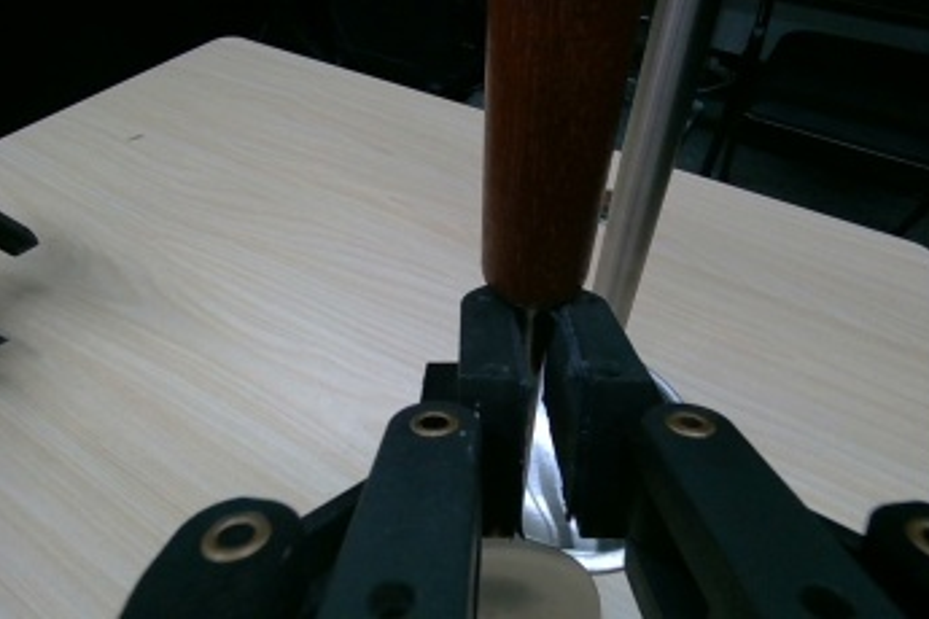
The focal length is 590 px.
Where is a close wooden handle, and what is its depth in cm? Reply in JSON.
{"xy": [561, 14], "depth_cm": 6.6}
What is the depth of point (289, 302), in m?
0.419
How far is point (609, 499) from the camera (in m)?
0.079
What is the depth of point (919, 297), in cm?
42.1
